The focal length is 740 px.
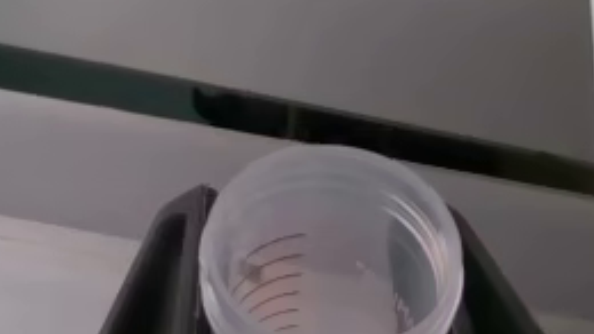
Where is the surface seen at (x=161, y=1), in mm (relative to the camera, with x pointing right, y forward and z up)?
(-288, 1571, 343)

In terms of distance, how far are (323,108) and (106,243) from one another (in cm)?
76.6

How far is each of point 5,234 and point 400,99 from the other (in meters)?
0.953

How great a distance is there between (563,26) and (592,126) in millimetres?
230

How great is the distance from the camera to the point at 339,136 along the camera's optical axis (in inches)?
66.75

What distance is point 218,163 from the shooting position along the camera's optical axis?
3.676 feet

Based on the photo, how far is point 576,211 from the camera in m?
1.158

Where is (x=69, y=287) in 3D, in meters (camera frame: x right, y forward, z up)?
(-0.281, 0.881, -0.148)

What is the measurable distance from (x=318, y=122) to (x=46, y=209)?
2.272ft

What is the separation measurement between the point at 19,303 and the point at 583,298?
82.5 centimetres

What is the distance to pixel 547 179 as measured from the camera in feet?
5.684

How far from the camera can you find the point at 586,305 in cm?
114.9

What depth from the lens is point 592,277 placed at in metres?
1.154

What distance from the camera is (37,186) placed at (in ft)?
3.667

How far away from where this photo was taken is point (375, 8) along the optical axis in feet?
5.387

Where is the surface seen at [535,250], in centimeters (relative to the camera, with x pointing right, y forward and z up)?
(36.0, 114.9, -13.0)

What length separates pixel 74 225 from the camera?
3.705ft
